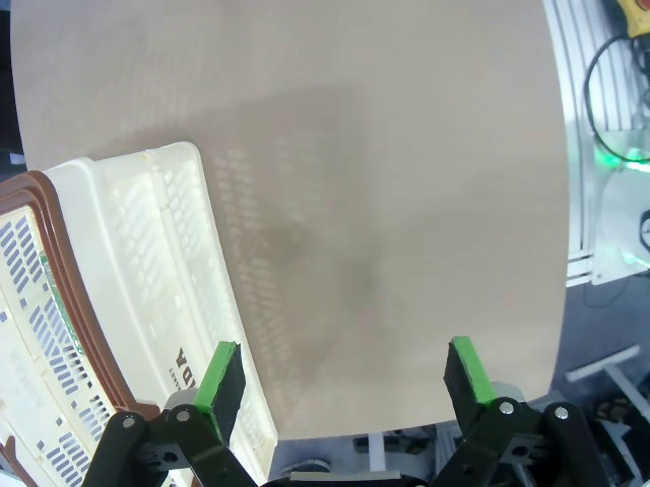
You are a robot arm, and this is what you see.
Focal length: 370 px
the basket at pixel x=131, y=293 depth value (inches) = 8
farther item, the surface at x=603, y=381 vs the surface at x=461, y=98 = surface at x=603, y=381
foreground pick, the surface at x=55, y=264 vs the surface at x=335, y=55 = surface at x=55, y=264
depth margin the surface at x=305, y=99 over the surface at x=123, y=234 (inches) = 4
depth to the surface at x=624, y=368 (inches) = 55
